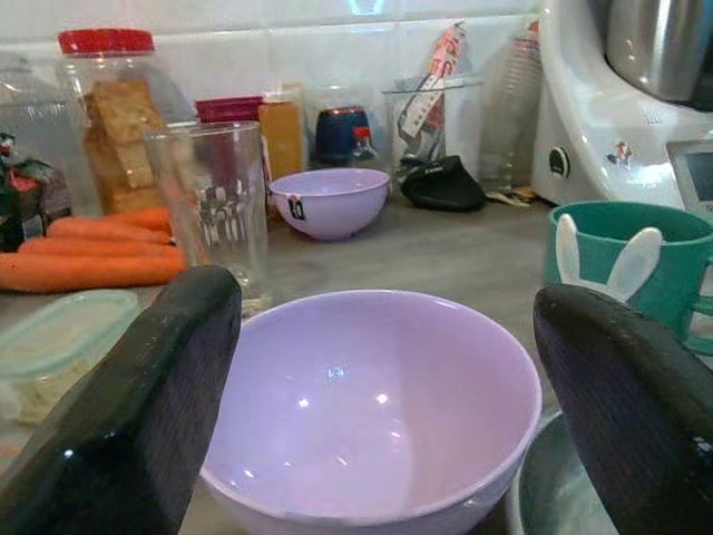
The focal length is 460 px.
1. Tell me which of point (379,494) and point (52,165) is more distant from the lens.
(1) point (52,165) (2) point (379,494)
1
2. Camera-to-point (401,493) range?
(1) 42.7 centimetres (2) 28.5 centimetres (3) 64.0 centimetres (4) 19.0 centimetres
4
3. Farther one, point (414,321) or point (550,38)?
(1) point (414,321) (2) point (550,38)
2
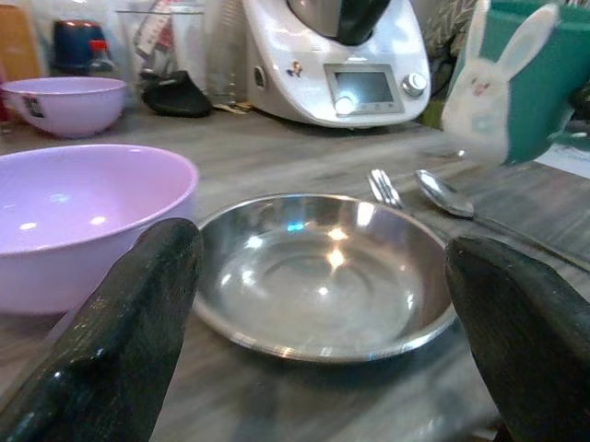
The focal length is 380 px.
4. Tell me which of point (374,177) and point (85,63) is more distant from the lens.
(1) point (374,177) (2) point (85,63)
2
5. Camera-to-point (99,121) range?
(1) 48.6 centimetres (2) 32.0 centimetres (3) 13.8 centimetres (4) 21.0 centimetres
1
6. Farther one, point (451,211) or point (342,290)?
(1) point (342,290) (2) point (451,211)
2
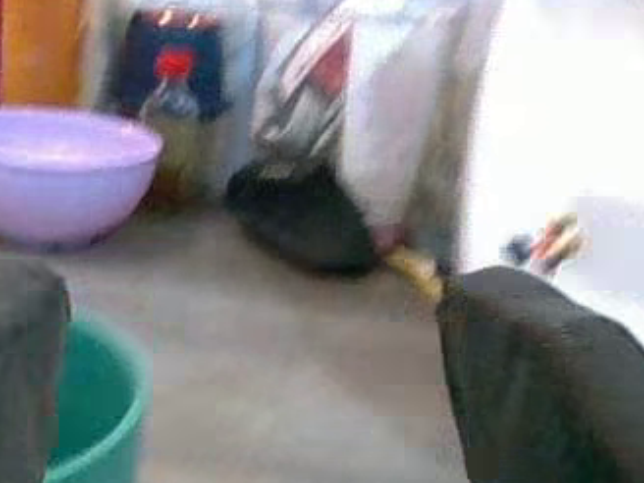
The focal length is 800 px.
7. Tell me which of point (193,150) and point (536,26) is more distant from the lens.
(1) point (193,150) (2) point (536,26)
1
8. Camera-to-point (334,374) range?
(1) 60.6 centimetres (2) 38.0 centimetres
2
9. Farther one, point (525,140) or point (639,462)?
(1) point (639,462) (2) point (525,140)
2
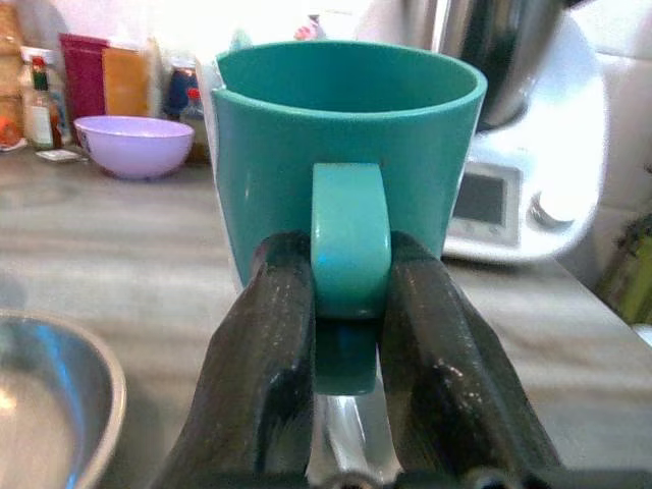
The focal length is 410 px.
10. Tell me which of point (149,462) and point (524,93) is more distant from the lens.
(1) point (149,462) (2) point (524,93)
2
11. Camera-to-point (239,313) range?
(1) 6.6 centimetres (2) 3.1 centimetres
1
12. Farther one, point (550,144) or point (394,146)?
(1) point (550,144) (2) point (394,146)
1
